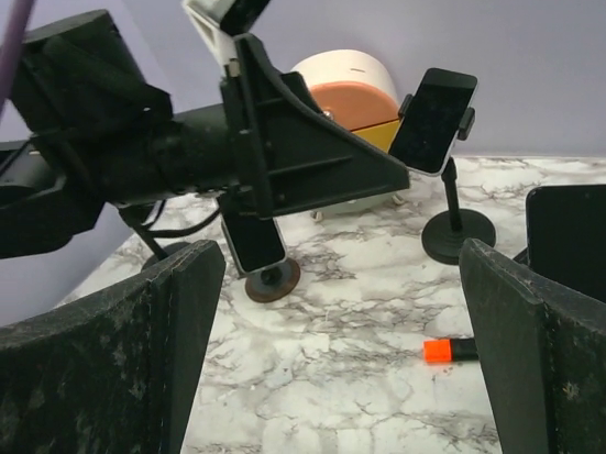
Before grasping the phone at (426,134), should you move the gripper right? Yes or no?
yes
